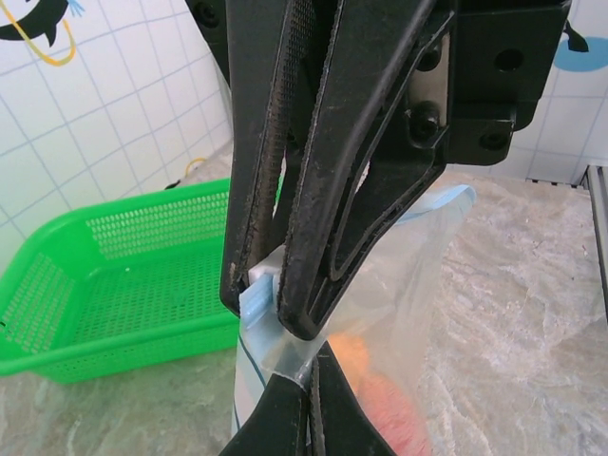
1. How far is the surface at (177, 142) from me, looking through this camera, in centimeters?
Around 77.6 centimetres.
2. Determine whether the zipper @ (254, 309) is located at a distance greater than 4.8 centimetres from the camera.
Yes.
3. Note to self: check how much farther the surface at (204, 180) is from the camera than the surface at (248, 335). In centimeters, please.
Around 68.7 centimetres.
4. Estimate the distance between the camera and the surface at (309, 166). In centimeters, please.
Around 7.1 centimetres.
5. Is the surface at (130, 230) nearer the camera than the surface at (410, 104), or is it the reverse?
The surface at (410, 104).
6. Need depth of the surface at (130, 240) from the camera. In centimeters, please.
Around 57.1 centimetres.
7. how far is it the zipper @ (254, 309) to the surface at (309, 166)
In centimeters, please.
Around 3.0 centimetres.
